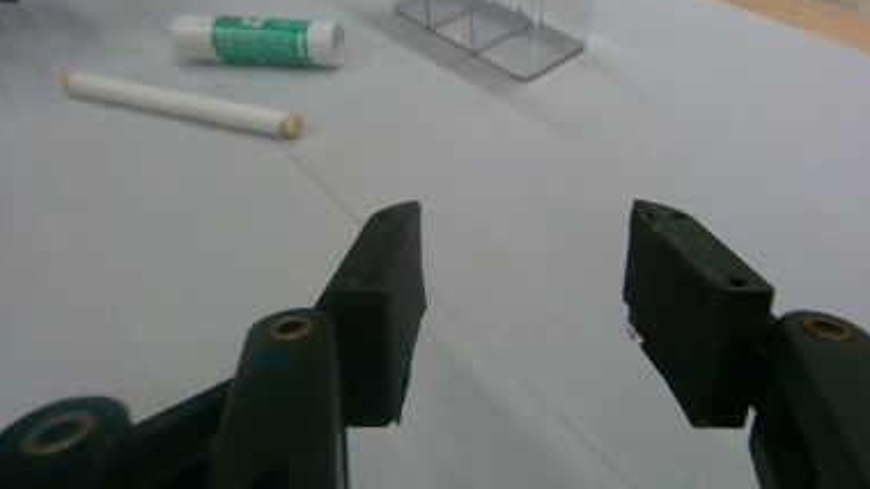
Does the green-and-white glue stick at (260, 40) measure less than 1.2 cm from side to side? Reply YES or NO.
NO
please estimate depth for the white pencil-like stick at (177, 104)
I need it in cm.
25.8
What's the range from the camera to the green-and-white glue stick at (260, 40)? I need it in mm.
280
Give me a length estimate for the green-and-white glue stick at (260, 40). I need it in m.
0.100
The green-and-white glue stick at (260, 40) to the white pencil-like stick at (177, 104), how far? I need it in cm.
5.7
